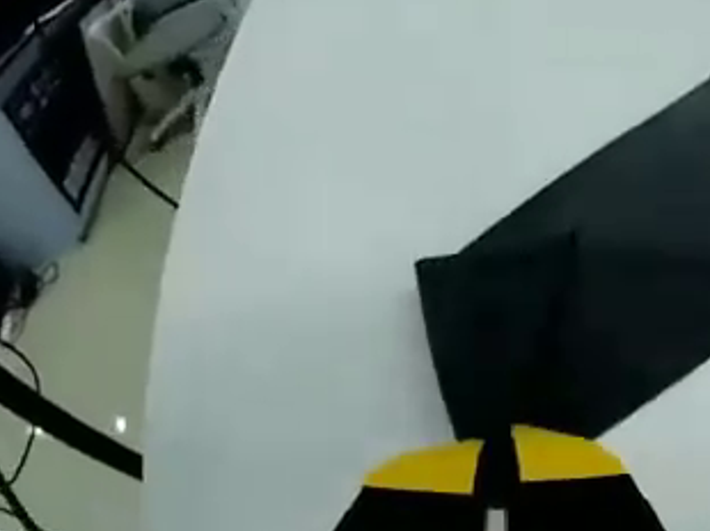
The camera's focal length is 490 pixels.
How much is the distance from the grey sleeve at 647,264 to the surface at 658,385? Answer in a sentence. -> The distance of the grey sleeve at 647,264 from the surface at 658,385 is about 53 millimetres.
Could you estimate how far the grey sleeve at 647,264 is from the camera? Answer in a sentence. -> The camera sees the grey sleeve at 647,264 at a depth of 175 millimetres.
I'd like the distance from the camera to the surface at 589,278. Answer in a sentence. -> The distance between the lens and the surface at 589,278 is 182 millimetres.
